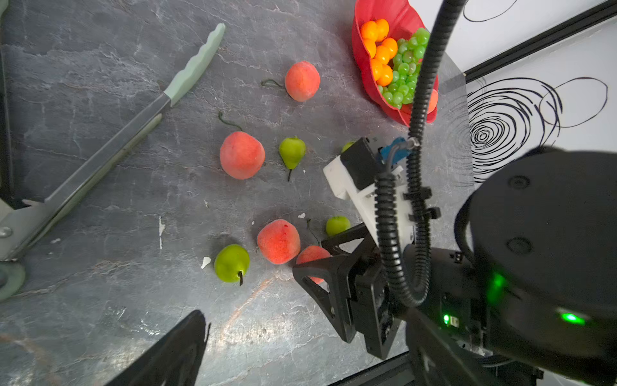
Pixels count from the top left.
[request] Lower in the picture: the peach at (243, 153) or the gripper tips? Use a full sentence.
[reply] In the picture, the gripper tips appear lower than the peach at (243, 153).
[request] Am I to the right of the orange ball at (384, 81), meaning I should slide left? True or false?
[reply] False.
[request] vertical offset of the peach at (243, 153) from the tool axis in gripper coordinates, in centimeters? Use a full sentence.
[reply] In the end effector's frame, the vertical correction needed to align with the peach at (243, 153) is 3.3 cm up.
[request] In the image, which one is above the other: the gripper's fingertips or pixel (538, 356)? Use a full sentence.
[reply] In the image, the gripper's fingertips are above pixel (538, 356).
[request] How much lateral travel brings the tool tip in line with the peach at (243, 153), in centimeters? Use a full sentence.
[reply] I need to move sideways to line up with the peach at (243, 153), and the move is 5.4 cm to the left.
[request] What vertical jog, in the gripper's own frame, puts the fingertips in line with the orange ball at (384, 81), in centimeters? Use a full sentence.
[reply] For the arm to point straight at the orange ball at (384, 81), its up/down shift in the tool frame is 8.6 cm up.
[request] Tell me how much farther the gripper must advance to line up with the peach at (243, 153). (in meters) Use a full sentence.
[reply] The peach at (243, 153) lies ahead of the gripper tips, along the gripper axis, by 0.127 m.
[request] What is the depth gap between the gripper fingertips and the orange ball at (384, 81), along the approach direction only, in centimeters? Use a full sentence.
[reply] Projected onto the approach axis, the distance from the fingertips to the orange ball at (384, 81) comes to 35.6 cm.
